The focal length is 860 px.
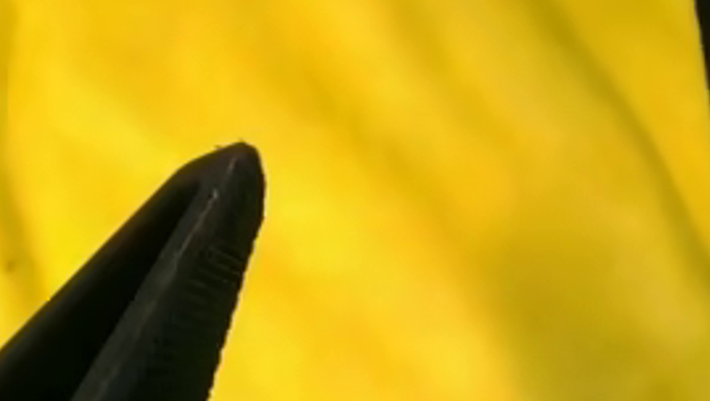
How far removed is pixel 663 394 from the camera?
27.4 centimetres

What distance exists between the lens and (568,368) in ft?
0.917

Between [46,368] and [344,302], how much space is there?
0.674 feet

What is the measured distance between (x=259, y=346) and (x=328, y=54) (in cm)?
10.0

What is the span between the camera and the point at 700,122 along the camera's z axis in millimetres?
278

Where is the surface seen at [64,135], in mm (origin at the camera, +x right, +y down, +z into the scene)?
(-94, -21, 303)

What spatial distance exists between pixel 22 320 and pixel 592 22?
8.42 inches

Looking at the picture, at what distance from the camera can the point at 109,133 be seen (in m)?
0.301

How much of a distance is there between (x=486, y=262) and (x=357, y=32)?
0.287 ft

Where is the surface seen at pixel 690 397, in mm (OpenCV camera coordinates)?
(114, 67, 272)

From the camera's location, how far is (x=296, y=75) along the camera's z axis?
0.963ft

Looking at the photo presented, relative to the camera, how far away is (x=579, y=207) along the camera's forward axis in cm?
28.0

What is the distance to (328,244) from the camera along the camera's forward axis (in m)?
0.291

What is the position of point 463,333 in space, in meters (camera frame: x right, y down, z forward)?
(0.037, 0.045, 0.285)

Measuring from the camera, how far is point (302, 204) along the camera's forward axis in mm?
292

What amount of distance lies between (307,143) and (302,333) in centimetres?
6.4

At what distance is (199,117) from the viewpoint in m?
0.297

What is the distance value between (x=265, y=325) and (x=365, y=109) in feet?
0.262
